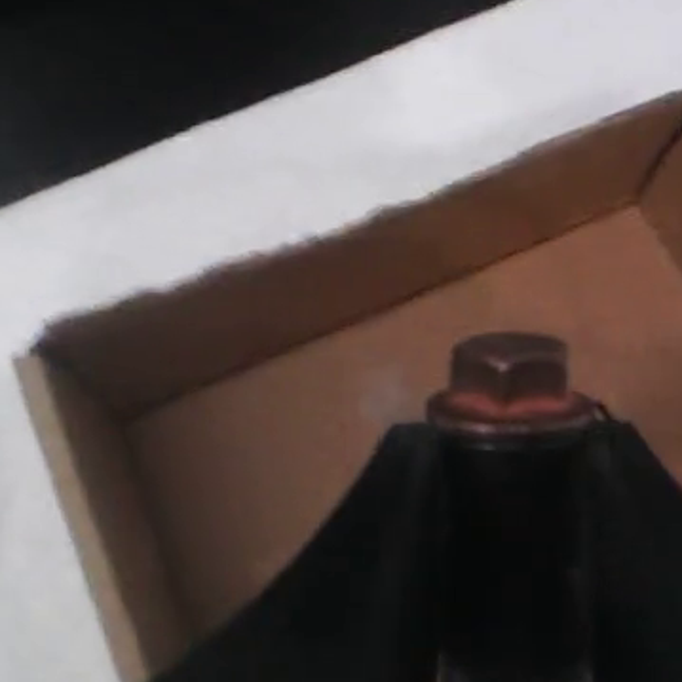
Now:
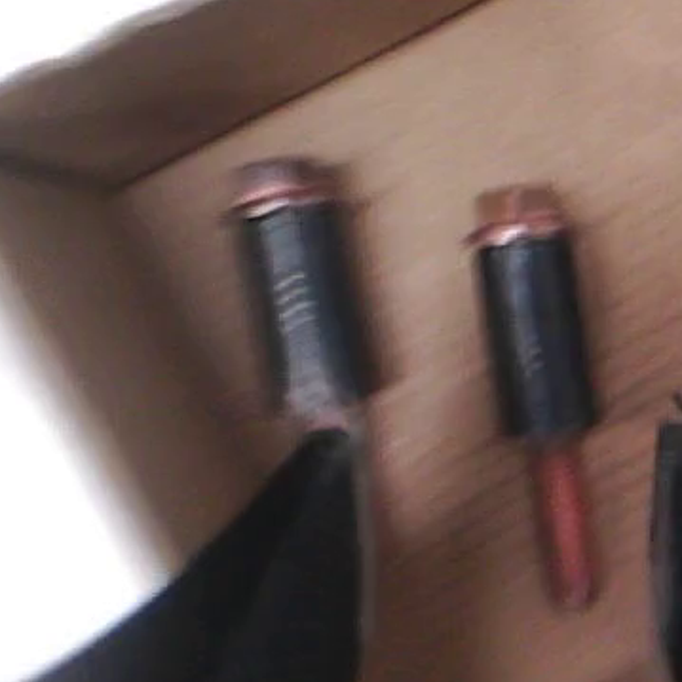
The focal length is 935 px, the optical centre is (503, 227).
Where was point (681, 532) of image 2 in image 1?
on the gripper
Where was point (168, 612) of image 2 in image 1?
on the gripper
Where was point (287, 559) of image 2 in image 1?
on the gripper
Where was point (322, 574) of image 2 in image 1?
on the gripper
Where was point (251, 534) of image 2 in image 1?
on the gripper
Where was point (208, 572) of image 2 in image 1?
on the gripper
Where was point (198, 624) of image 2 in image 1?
on the gripper
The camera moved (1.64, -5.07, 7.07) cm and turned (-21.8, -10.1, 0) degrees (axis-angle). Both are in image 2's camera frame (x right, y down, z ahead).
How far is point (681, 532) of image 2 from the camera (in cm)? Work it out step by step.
Same point in image 1: it moves with the camera, so can't triangulate
Estimated depth ~ 10.2 cm
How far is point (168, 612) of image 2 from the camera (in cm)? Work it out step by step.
Same point in image 1: it moves with the camera, so can't triangulate
Estimated depth ~ 7.5 cm
